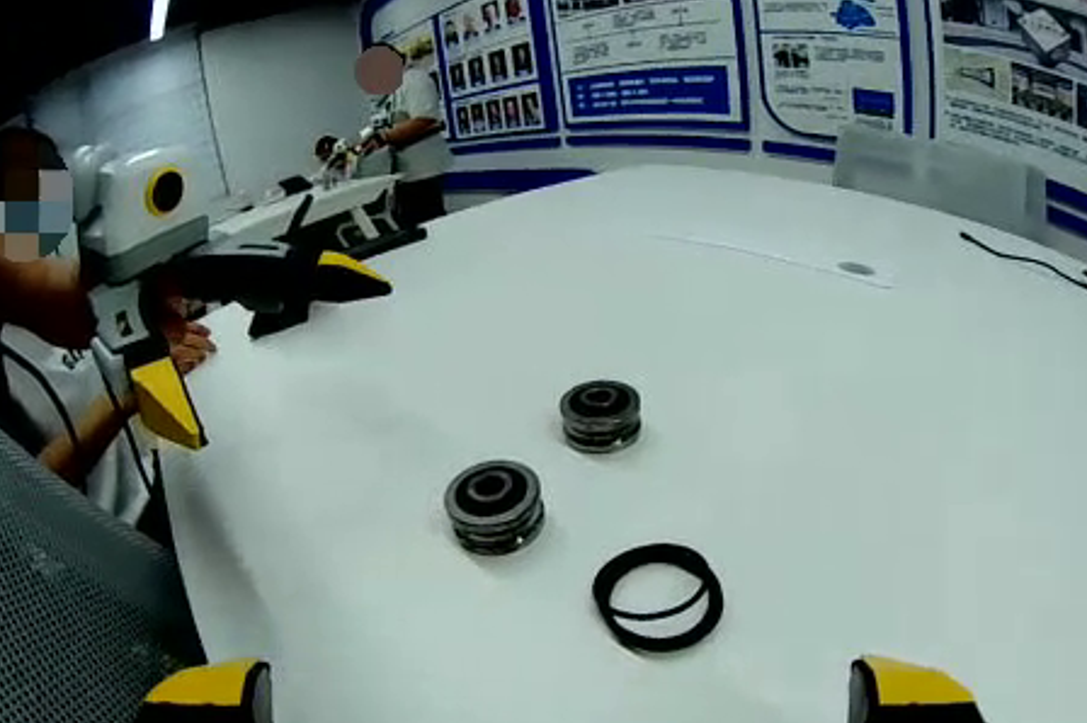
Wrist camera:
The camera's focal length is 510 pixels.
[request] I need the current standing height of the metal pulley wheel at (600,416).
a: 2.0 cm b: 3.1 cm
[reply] a
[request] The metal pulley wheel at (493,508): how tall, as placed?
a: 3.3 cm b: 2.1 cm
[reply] b
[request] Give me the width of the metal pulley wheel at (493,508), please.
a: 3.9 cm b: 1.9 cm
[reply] a
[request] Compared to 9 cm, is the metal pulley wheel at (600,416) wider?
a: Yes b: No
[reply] b
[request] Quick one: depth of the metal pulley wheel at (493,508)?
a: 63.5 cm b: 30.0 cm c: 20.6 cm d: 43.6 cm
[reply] c
